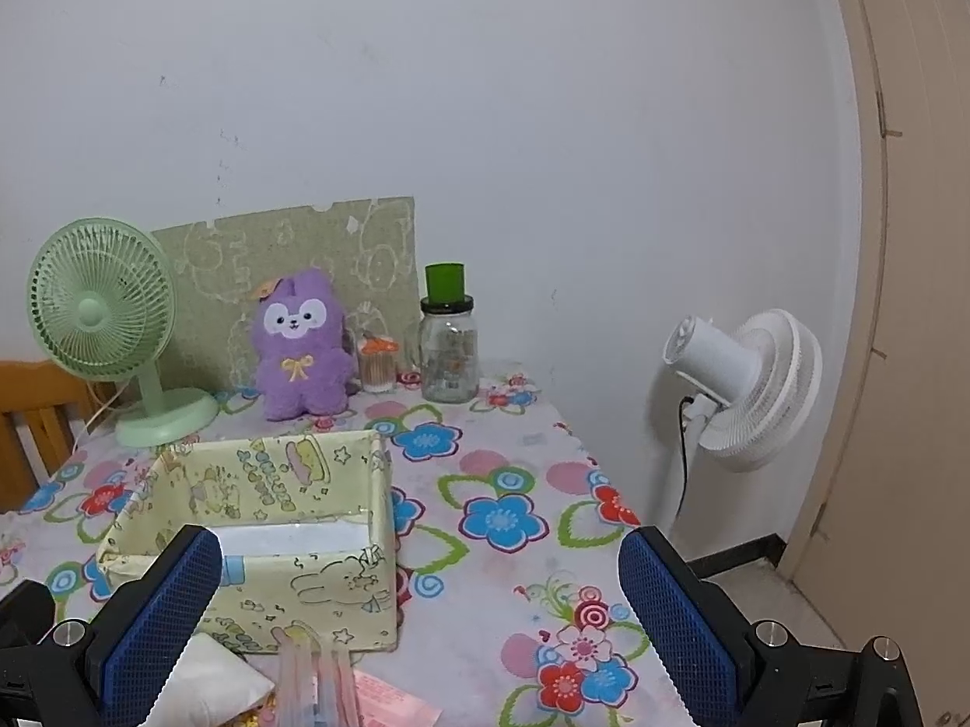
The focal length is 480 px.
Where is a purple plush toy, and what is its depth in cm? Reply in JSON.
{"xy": [299, 347], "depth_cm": 63.8}
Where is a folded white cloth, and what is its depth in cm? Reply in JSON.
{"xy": [202, 697], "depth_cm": 20.3}
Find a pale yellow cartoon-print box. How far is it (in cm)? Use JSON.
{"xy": [260, 577], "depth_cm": 25.5}
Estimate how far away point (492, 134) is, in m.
0.66
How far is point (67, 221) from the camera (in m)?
0.62
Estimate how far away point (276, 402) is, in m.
0.64
